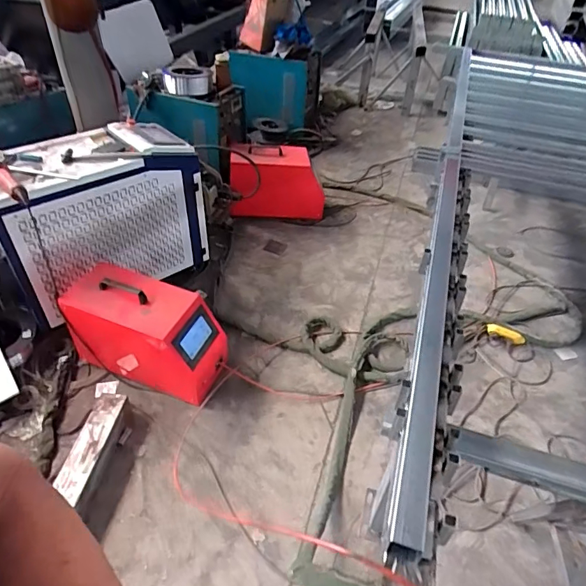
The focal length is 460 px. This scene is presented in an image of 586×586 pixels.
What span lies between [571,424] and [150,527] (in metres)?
1.599

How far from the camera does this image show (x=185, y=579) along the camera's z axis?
141.5 centimetres

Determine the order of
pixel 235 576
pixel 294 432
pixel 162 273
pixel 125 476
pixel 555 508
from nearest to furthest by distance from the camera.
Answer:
pixel 555 508 < pixel 235 576 < pixel 125 476 < pixel 294 432 < pixel 162 273

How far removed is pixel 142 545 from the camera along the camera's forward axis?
1462mm

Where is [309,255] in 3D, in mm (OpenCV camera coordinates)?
(92, -209, 2548)

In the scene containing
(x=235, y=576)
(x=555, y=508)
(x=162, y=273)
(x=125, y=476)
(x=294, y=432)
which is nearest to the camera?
(x=555, y=508)

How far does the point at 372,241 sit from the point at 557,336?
1.053m

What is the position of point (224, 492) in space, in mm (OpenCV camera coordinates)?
(-243, 709, 1636)

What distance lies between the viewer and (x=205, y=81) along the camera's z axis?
8.225 ft

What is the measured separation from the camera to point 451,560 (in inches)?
55.43

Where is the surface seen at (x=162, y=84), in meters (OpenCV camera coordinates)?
(-0.719, -1.148, 2.522)

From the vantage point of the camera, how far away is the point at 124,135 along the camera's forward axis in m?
1.952

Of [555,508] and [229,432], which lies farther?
[229,432]

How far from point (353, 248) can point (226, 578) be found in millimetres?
1702

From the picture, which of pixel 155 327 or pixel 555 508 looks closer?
pixel 555 508

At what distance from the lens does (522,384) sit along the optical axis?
1.921 metres

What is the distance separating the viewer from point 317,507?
1.531m

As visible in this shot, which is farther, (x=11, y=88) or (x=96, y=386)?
(x=11, y=88)

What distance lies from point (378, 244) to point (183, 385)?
1352 millimetres

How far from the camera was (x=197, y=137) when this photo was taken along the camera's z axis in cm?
275.4

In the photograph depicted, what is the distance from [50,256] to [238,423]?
0.983 m

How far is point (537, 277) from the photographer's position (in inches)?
94.81

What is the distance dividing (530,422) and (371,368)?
64.6 cm
